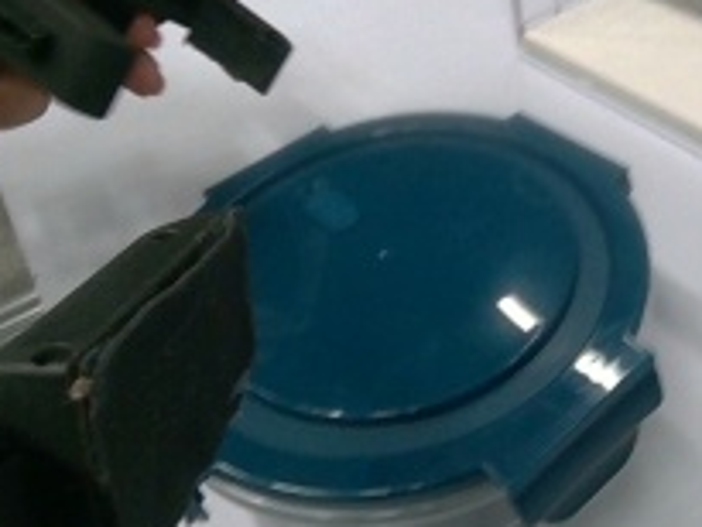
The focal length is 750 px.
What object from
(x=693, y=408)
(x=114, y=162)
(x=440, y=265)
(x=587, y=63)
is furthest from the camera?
(x=114, y=162)

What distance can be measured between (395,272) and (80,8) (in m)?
0.110

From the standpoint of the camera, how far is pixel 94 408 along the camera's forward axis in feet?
0.216

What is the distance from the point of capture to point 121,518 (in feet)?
0.230

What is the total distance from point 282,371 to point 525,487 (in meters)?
0.069

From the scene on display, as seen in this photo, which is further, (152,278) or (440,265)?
(440,265)

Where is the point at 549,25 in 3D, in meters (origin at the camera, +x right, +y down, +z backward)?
(0.110, -0.133, -0.396)

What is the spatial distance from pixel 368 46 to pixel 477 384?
0.318m

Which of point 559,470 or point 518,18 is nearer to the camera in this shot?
point 559,470

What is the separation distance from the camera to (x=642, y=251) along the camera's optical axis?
0.630 feet

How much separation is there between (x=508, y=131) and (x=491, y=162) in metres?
0.016

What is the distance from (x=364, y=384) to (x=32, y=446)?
0.123m

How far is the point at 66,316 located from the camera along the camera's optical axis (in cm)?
7.3

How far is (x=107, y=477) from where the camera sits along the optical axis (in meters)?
0.068

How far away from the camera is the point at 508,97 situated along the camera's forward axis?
1.246 feet

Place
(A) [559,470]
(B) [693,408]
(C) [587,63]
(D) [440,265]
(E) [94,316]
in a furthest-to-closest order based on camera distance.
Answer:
(C) [587,63], (B) [693,408], (D) [440,265], (A) [559,470], (E) [94,316]

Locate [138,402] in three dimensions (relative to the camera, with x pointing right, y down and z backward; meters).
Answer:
(-0.018, 0.012, -0.072)

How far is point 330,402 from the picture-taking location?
0.606 feet

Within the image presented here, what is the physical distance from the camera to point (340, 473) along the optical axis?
0.564 ft

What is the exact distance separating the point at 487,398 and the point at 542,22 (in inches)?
11.45

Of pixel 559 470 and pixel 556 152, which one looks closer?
pixel 559 470

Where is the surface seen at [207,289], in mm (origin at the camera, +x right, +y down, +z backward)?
(-15, 3, -83)

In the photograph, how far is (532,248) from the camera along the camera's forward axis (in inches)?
8.01
